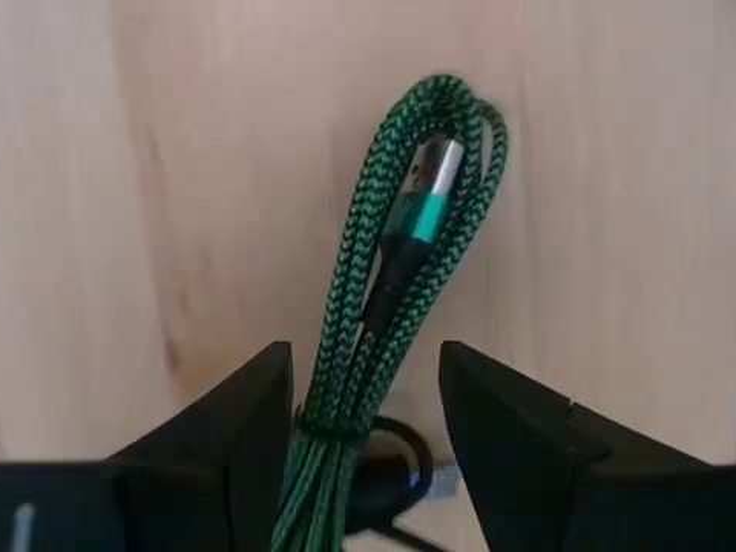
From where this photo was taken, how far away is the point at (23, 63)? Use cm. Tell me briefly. Roughly 10.3 cm.
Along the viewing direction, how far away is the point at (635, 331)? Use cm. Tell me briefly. Estimated at 13.5 cm.
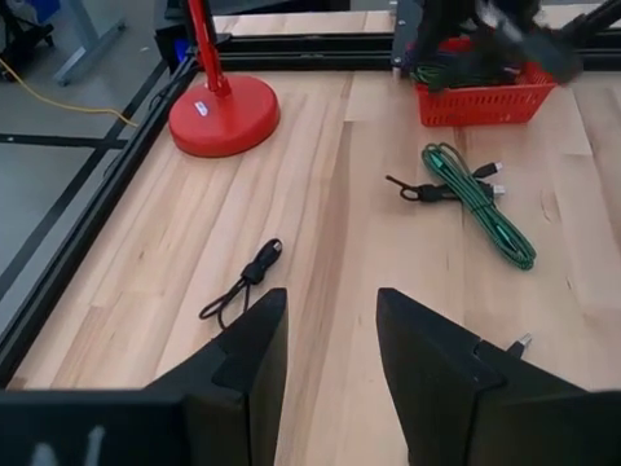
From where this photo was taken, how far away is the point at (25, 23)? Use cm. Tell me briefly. Roughly 255.4 cm.
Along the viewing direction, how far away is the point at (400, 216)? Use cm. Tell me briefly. Estimated at 43.4 cm.
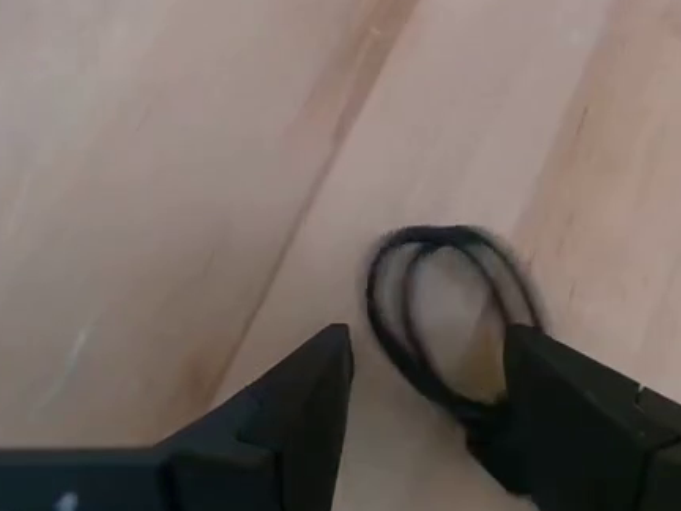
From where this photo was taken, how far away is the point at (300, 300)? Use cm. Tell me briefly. Roughly 10.7 cm.
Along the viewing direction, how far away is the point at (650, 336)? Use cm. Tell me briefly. Estimated at 12.6 cm.
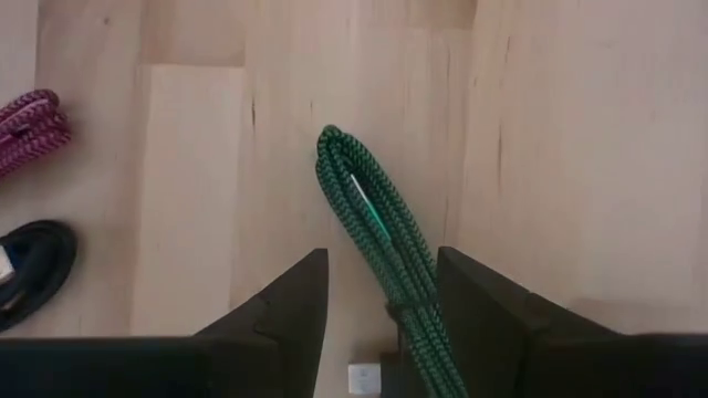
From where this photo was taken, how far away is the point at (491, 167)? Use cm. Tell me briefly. Roughly 14.1 cm.
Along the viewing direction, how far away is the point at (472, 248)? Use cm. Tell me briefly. Estimated at 14.2 cm.
